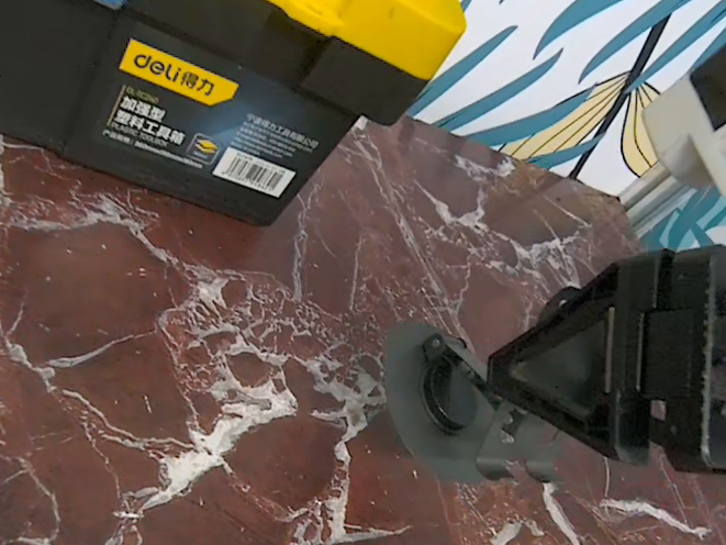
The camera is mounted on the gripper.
the camera and the spot at pixel <266, 389> less than 0.94 metres apart? Reply YES or NO.
=> YES
Determine whether the spot at pixel <576, 393> is positioned farther from the camera than the spot at pixel <252, 65>. Reply YES or NO.
=> NO
What's the camera's distance to the held stand at pixel <438, 414>, in meters?
=> Somewhere near 0.373 metres.
